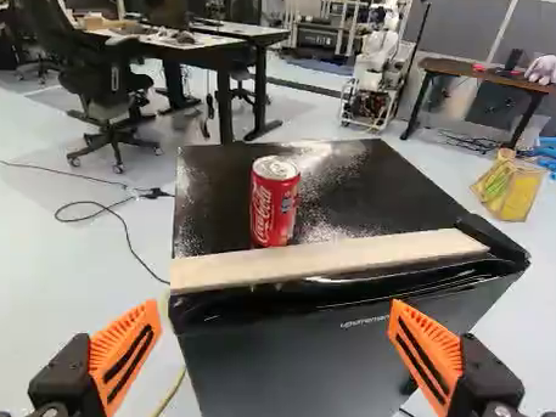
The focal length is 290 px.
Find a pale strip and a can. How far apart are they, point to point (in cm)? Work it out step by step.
Pale strip: pixel (331, 259), depth ≈ 38.0 cm
Can: pixel (274, 202), depth ≈ 36.0 cm
Difference in the image plane ≈ 10.4 cm
Depth difference = 38.0 - 36.0 = 2.0 cm
Distance = √(difference in the image plane² + depth difference²) = √(10.4² + 2.0²) = 10.6 cm
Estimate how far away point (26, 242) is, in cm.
145.9
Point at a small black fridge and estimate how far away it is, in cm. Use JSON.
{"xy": [287, 392], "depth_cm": 48.7}
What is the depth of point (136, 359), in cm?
15.0
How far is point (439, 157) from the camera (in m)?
2.675
